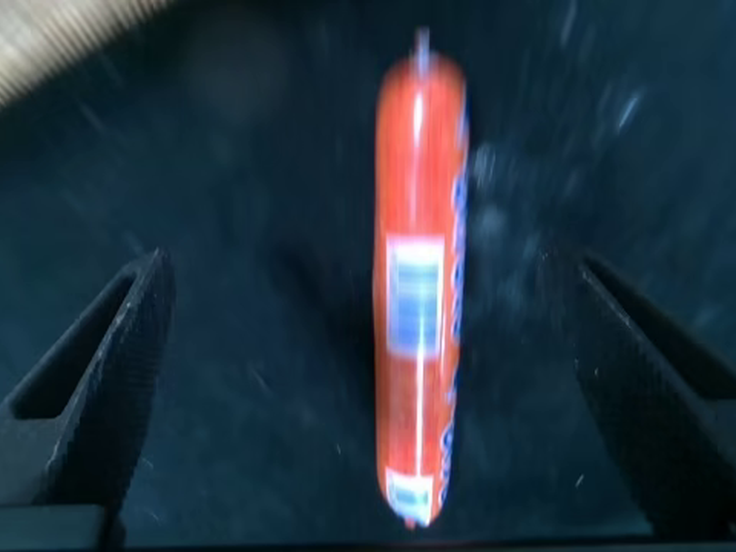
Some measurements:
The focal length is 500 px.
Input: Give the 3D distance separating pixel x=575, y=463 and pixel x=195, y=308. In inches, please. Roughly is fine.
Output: 7 inches.
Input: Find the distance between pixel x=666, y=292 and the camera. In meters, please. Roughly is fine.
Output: 0.20 meters.
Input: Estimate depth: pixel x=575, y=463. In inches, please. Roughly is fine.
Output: 9 inches.
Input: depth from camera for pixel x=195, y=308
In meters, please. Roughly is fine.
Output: 0.18 meters.
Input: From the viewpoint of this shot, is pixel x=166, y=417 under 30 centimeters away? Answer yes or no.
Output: Yes.
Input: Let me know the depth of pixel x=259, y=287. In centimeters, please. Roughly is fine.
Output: 18 centimeters.
